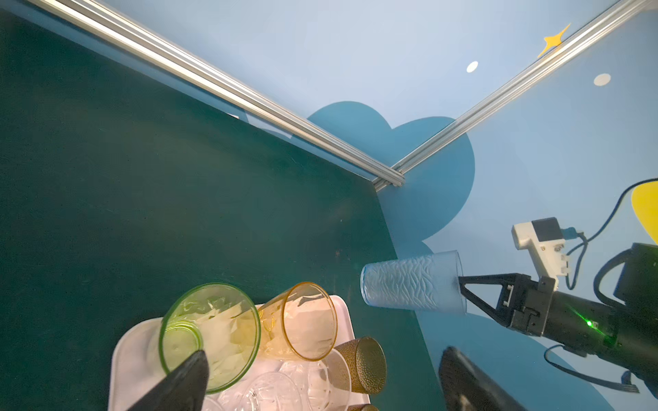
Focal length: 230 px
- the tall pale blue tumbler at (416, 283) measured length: 15.2 centimetres
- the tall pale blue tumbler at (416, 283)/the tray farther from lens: The tall pale blue tumbler
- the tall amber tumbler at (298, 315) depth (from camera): 28.7 centimetres
